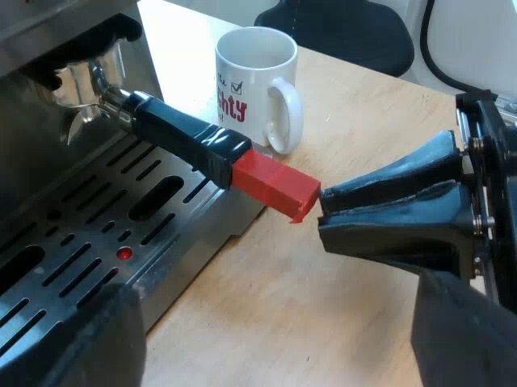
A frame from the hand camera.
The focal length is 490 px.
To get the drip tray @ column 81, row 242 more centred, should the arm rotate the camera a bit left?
yes
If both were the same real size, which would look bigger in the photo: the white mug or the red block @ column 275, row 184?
the red block
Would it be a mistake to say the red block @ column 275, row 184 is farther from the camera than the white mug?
yes
